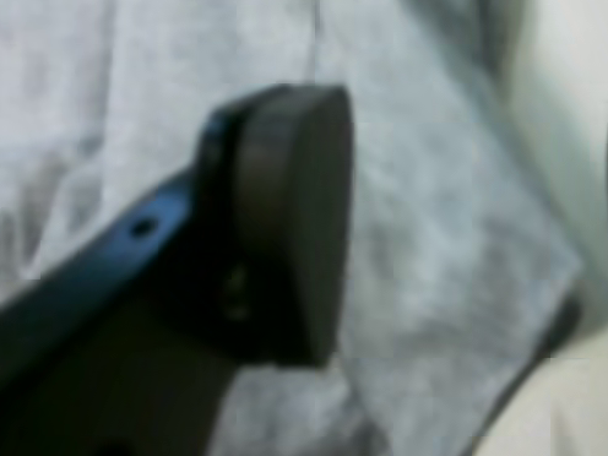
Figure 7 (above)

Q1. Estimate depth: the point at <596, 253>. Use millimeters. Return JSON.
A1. {"estimate_mm": 184}

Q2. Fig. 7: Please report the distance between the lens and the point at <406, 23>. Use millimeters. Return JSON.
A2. {"estimate_mm": 217}

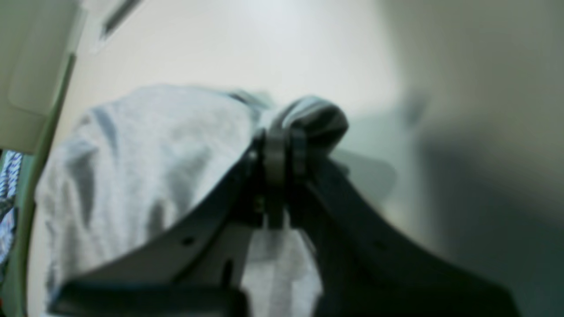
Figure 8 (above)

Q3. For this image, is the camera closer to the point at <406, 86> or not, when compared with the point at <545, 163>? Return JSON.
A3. {"estimate": false}

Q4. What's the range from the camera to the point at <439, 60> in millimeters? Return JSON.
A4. {"estimate_mm": 124}

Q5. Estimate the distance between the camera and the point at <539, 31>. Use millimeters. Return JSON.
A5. {"estimate_mm": 104}

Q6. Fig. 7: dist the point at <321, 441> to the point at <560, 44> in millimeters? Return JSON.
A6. {"estimate_mm": 148}

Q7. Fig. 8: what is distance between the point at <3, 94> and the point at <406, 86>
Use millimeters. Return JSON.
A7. {"estimate_mm": 787}

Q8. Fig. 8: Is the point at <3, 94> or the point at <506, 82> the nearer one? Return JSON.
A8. {"estimate": "point at <506, 82>"}

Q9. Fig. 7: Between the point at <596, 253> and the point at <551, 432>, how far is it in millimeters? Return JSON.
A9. {"estimate_mm": 52}

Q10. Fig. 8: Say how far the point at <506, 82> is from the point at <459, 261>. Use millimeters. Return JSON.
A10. {"estimate_mm": 83}

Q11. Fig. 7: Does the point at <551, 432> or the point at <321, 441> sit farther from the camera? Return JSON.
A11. {"estimate": "point at <321, 441>"}

